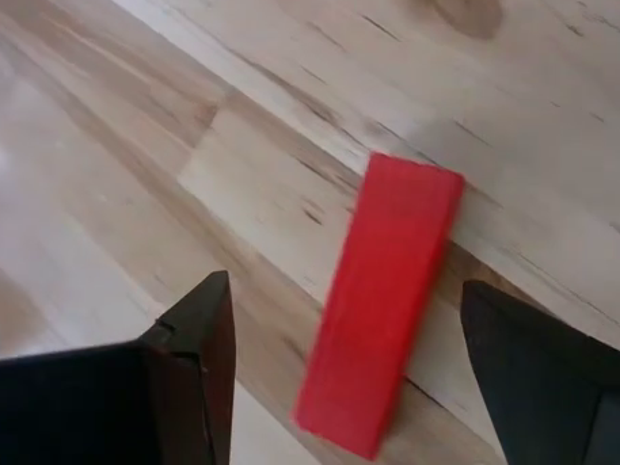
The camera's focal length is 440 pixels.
Please work out how wide the long red rectangular block is. Use cm. A rough figure will do.
~3 centimeters.
How much distance separates the camera from the long red rectangular block? Use cm. A rough figure will do.
~13 centimeters.
longest dimension the long red rectangular block
Use cm. A rough figure will do.
~9 centimeters.
